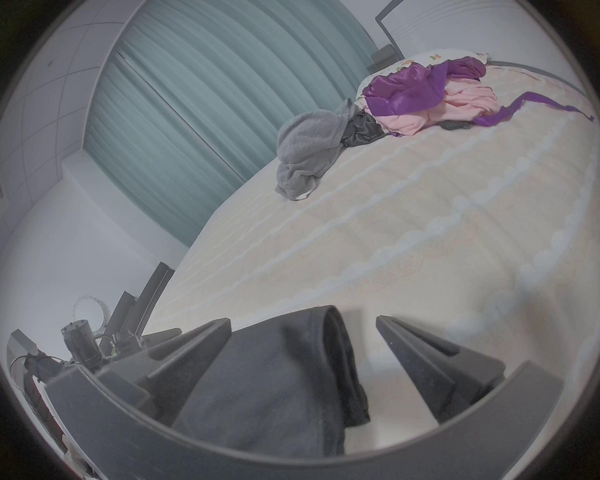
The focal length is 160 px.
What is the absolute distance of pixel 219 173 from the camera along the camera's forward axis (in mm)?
1519

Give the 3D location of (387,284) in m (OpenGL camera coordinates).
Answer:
(0.067, -0.033, -0.112)

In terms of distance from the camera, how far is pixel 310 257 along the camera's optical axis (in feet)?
0.615

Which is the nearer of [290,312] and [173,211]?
[290,312]

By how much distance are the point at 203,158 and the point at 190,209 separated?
76.7 centimetres

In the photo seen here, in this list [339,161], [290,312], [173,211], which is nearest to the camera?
[290,312]

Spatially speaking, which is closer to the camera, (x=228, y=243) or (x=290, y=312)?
(x=290, y=312)

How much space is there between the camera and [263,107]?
1.102 meters

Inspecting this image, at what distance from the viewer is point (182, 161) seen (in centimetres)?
139.5

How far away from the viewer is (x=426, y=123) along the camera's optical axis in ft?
0.617

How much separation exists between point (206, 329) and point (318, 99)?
5.118 feet

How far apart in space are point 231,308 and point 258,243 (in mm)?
128

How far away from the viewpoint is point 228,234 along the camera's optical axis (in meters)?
0.498

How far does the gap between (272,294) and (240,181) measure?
1664 millimetres

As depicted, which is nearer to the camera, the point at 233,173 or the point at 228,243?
the point at 228,243

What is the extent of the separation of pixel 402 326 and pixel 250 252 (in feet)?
0.903

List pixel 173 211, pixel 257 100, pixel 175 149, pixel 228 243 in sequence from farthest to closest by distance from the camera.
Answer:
pixel 173 211 → pixel 175 149 → pixel 257 100 → pixel 228 243

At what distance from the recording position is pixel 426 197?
0.130m

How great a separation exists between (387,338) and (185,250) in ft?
9.467

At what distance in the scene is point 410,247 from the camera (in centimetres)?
11.7

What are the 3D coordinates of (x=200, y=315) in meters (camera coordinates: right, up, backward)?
(-0.203, -0.153, -0.280)

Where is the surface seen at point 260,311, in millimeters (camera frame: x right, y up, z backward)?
(-47, -85, -183)

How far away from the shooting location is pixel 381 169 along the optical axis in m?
0.206
